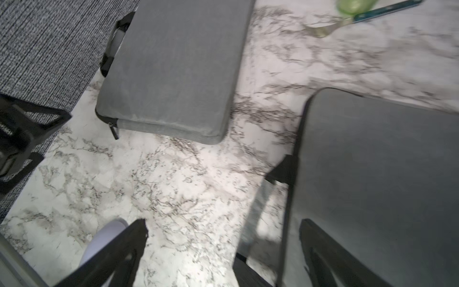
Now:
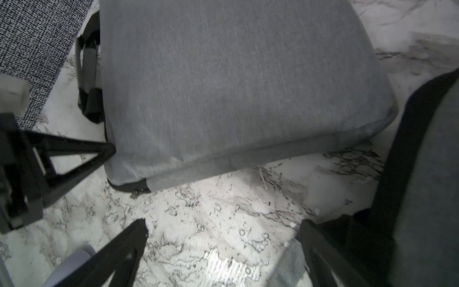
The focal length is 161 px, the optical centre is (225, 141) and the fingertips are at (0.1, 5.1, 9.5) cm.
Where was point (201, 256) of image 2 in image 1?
[210, 203]
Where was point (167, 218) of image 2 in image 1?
[184, 185]
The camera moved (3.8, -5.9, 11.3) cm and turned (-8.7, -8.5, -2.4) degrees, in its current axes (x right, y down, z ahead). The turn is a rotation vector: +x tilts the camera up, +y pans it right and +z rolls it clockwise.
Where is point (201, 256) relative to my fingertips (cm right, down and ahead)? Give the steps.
In image 1: (210, 203)
Lens distortion: small
Corrected for the turn = (210, 203) rotated by (8.7, 8.5, 2.4) degrees = (232, 176)
Disparity in y = 176 - 256 = -80 px
Pixels from centre = 176 - 141 = 35 px
Depth = (focal length * move down - pixels from centre * move ahead) / disparity = (161 * (-5.9) - 35 * 11.3) / (-80) = (-949.9 - 395.5) / (-80) = -1345.4 / (-80) = 16.8 cm
Right of the camera ~ -2.5 cm
Down from the camera ~ 11.1 cm
Offset = (right, down, depth) - fingertips = (-2.5, 11.1, 16.8) - (0.1, 5.1, 9.5) = (-2.6, 6.0, 7.3) cm
Would closing now pinch that exact spot? no
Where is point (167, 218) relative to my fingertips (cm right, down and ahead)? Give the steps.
In image 1: (184, 185)
Lens distortion: small
Corrected for the turn = (184, 185) rotated by (8.7, 8.5, 2.4) degrees = (208, 158)
Disparity in y = 158 - 218 = -60 px
Pixels from centre = 158 - 141 = 17 px
Depth = (focal length * move down - pixels from centre * move ahead) / disparity = (161 * (-5.9) - 17 * 11.3) / (-60) = (-949.9 - 192.1) / (-60) = -1142 / (-60) = 19.0 cm
Right of the camera ~ -6.9 cm
Down from the camera ~ 8.4 cm
Offset = (right, down, depth) - fingertips = (-6.9, 8.4, 19.0) - (0.1, 5.1, 9.5) = (-7.0, 3.3, 9.5) cm
Would closing now pinch that exact spot? no
